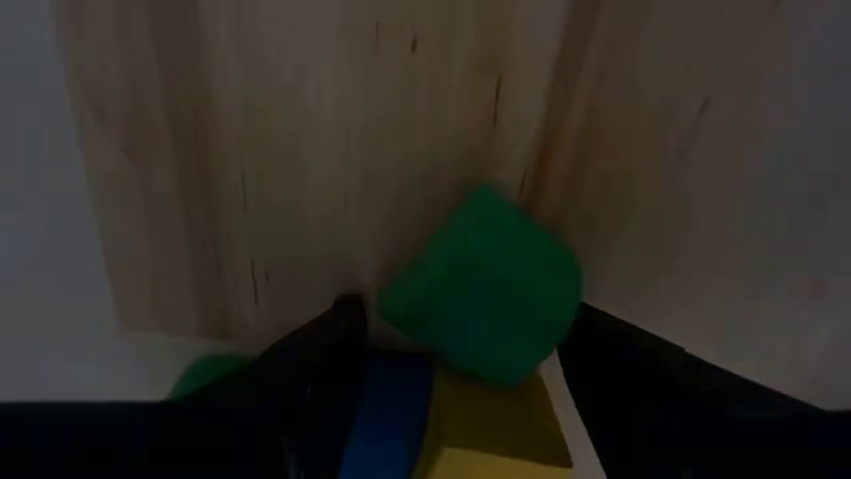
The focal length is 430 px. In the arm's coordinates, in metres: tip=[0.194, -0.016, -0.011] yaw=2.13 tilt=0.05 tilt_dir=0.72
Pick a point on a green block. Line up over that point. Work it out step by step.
Green block: pixel (482, 285)
Spot straight below the gripper: (468, 319)
Gap right in the picture: about 0.000 m
Gap up in the picture: about 0.021 m
Picture right, in the arm's axes = (cos(yaw), sin(yaw)) = (cos(2.13), sin(2.13)) = (-0.531, 0.848)
Picture up, in the arm's axes = (-sin(yaw), cos(yaw)) = (-0.848, -0.531)
Move = gap right * picture right + gap up * picture up = 0.000 * (-0.531, 0.848) + 0.021 * (-0.848, -0.531) = (-0.018, -0.011) m
Target = tip + move = (0.194, -0.016) + (-0.018, -0.011) = (0.176, -0.027) m
Length of the move = sqrt((-0.018)^2 + (-0.011)^2) = 0.021 m
Already lined up (within 0.02 m)? 0.021 >= 0.02, so no
